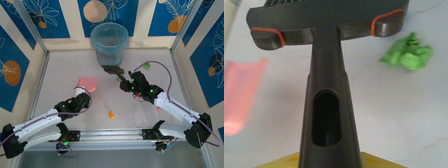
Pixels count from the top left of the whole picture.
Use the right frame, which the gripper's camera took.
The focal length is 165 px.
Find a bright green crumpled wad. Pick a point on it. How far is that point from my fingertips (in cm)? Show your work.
Where the fingertips would meet: at (334, 158), depth ≈ 9.4 cm
Bright green crumpled wad: at (408, 52), depth ≈ 24.3 cm
Forward = object depth − fingertip depth = 24.3 − 9.4 = 14.9 cm
Right of the fingertips ≈ 11.3 cm
Down from the fingertips ≈ -10.5 cm
Straight-line distance = √(forward² + right² + down²) = √(14.9² + 11.3² + (-10.5)²) = 21.4 cm
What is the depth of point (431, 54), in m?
0.250
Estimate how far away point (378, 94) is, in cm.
27.6
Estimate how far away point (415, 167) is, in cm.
22.3
